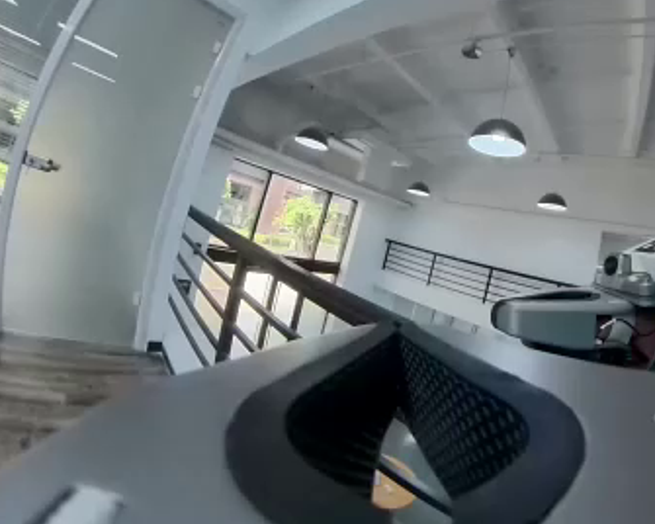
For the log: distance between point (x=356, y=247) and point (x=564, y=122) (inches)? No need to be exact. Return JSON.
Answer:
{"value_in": 213}
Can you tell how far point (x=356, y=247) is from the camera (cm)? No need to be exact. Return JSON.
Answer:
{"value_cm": 751}
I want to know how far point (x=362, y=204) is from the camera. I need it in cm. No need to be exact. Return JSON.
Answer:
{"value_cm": 729}
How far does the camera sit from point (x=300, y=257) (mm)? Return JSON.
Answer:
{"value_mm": 6969}
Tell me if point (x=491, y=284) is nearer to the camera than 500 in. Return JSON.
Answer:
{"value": true}
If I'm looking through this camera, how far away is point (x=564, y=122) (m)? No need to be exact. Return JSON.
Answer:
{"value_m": 3.40}
